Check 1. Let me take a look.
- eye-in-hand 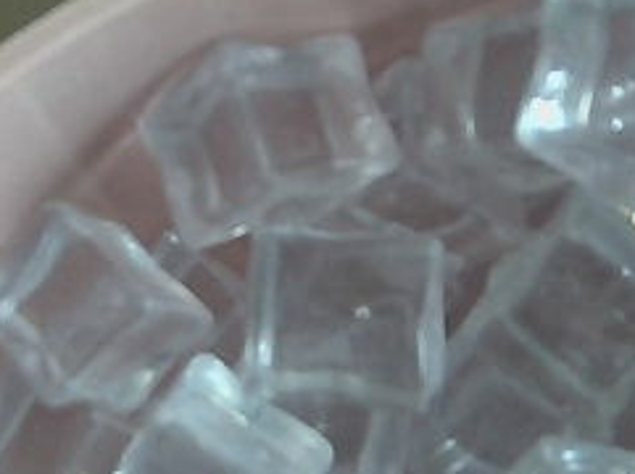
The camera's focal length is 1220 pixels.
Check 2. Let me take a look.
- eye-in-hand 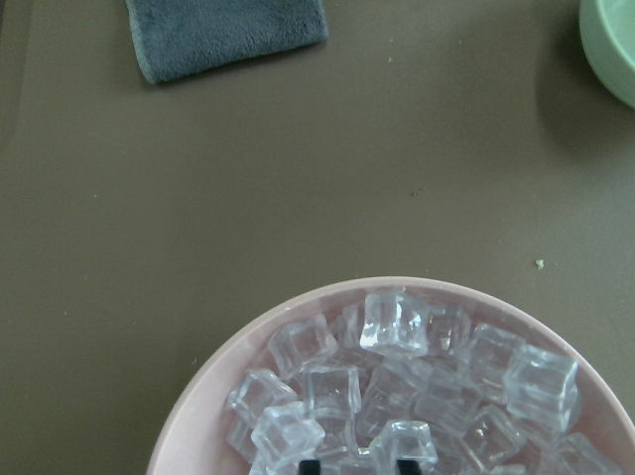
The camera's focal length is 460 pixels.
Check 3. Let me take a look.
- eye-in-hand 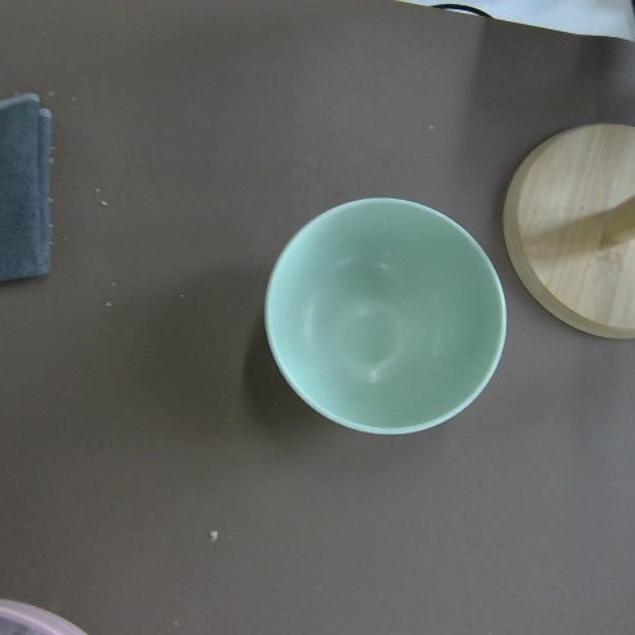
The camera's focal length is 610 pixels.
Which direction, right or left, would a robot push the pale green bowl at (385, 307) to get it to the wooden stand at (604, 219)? right
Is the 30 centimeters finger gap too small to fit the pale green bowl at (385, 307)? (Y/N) N
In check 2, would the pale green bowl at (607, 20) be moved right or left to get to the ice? left
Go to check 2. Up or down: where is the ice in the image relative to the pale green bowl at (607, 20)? down
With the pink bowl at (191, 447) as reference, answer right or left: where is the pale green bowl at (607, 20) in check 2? right
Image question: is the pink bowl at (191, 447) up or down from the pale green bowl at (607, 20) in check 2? down
